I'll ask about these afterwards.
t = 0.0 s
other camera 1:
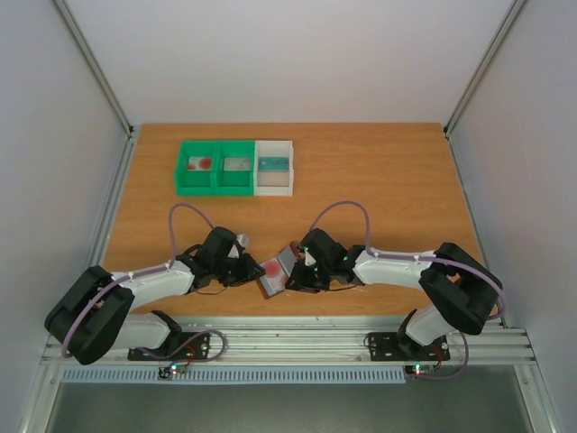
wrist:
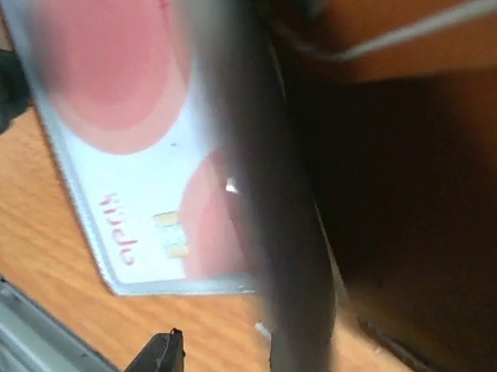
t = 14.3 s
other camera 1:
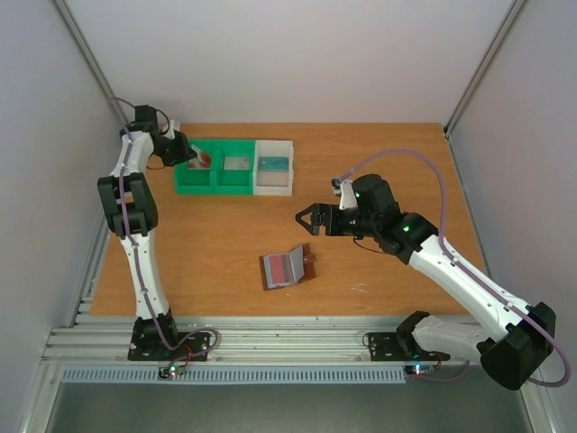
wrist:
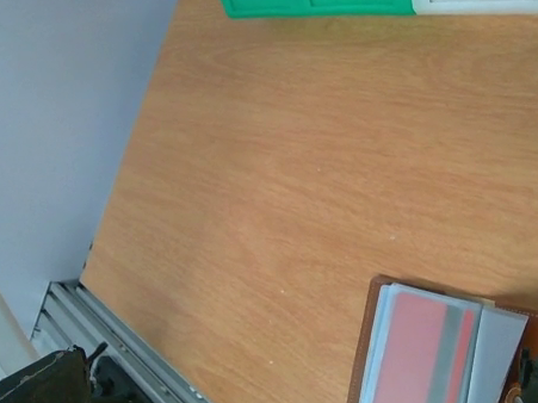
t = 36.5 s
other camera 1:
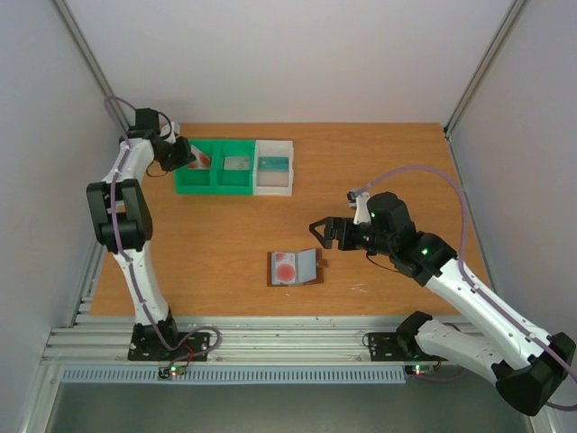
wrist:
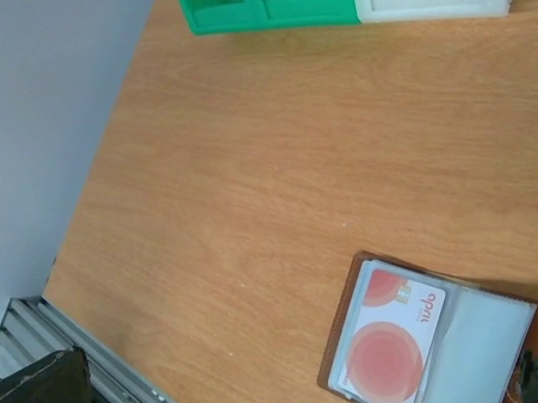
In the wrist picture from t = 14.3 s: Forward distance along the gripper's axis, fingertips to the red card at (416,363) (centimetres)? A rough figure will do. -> 16 centimeters
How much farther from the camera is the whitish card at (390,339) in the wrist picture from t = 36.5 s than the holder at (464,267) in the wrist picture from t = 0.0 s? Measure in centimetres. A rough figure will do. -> 23 centimeters
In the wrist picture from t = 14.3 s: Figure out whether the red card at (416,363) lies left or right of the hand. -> right
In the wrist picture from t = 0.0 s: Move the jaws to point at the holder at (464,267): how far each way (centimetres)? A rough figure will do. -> right by 4 centimeters, up by 2 centimeters
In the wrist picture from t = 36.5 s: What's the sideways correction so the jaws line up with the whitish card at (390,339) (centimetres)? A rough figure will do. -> right by 6 centimeters
